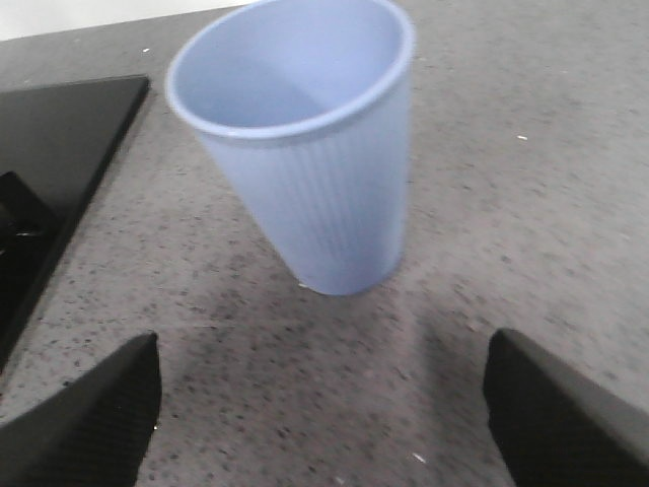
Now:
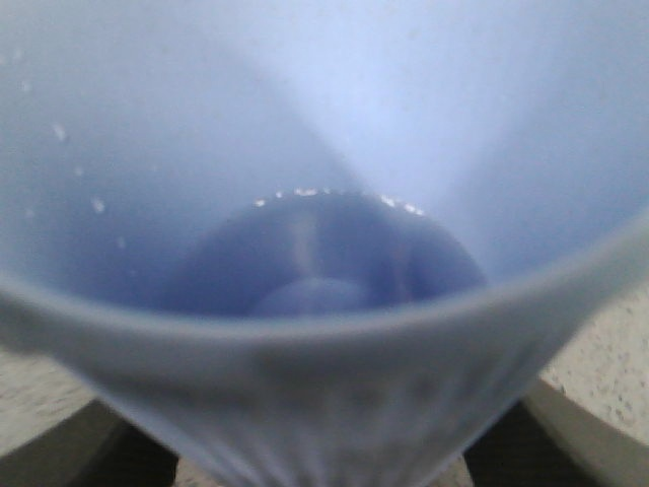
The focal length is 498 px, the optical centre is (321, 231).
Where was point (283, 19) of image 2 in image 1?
out of view
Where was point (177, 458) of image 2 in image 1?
on the gripper
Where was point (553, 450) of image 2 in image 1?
on the gripper
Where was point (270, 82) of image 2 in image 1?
out of view
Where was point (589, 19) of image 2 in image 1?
out of view
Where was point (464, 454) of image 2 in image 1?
on the gripper
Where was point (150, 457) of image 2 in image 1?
on the gripper
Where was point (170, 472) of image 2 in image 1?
on the gripper
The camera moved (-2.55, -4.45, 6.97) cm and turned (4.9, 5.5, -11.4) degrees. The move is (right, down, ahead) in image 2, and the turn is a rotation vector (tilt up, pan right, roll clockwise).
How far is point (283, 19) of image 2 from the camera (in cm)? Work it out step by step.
Match in image 1: out of view, so can't triangulate
Depth by eye ~ 7.9 cm
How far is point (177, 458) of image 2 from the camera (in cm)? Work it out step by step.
Match in image 1: it moves with the camera, so can't triangulate
Depth by eye ~ 6.7 cm
